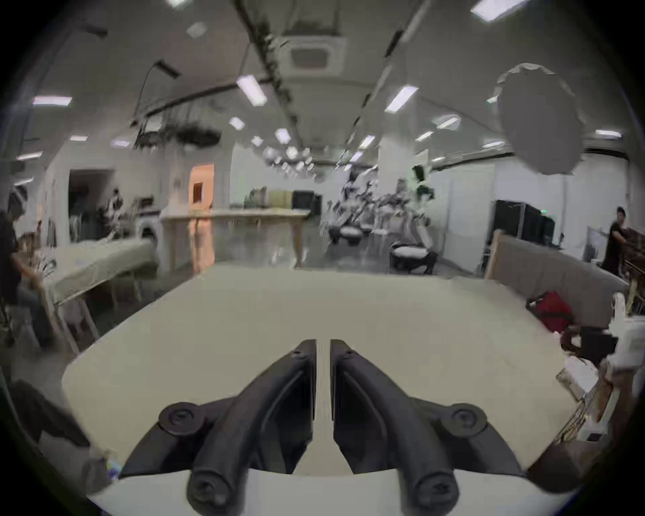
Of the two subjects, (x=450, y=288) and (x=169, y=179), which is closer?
(x=450, y=288)

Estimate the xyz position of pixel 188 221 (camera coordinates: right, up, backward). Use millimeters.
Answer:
(-1484, 414, -1761)

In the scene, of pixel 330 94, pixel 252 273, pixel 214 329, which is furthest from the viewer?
pixel 330 94

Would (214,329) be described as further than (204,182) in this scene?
No

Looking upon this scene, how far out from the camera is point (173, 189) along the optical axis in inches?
213.96

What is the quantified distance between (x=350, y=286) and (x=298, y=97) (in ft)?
24.556

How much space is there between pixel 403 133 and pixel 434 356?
21.402 feet

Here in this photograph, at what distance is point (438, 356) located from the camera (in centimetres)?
45.6

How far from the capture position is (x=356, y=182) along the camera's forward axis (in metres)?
3.715

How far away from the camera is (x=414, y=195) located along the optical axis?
2409mm

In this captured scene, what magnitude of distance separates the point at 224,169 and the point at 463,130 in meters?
9.634

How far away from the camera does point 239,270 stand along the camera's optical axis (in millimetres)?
1096

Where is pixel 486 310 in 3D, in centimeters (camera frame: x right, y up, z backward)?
(78.7, -25.0, -67.1)

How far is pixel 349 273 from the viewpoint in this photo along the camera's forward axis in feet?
3.707

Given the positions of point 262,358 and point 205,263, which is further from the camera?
point 205,263

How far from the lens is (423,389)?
1.149 feet

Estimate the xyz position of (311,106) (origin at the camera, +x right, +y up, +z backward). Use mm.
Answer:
(-445, 5903, -5874)

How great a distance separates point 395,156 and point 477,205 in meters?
3.735

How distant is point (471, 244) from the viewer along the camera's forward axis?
2436 millimetres

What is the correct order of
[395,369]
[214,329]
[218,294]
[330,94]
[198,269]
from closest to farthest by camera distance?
[395,369] < [214,329] < [218,294] < [198,269] < [330,94]

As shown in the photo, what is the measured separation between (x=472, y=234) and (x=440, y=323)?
269.8cm

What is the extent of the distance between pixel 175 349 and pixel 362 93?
7578 millimetres

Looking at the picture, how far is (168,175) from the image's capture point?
5.099m
